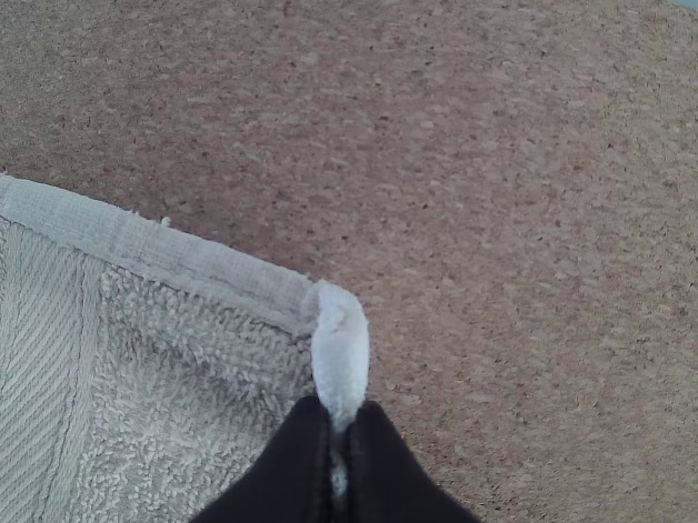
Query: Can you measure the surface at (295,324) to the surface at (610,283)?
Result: approximately 2.1 inches
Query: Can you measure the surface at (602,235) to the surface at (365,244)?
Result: approximately 1.6 inches
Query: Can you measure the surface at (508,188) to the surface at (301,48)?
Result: approximately 1.7 inches
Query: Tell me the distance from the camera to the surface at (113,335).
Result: approximately 4.1 inches
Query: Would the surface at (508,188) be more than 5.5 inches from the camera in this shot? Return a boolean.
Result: false
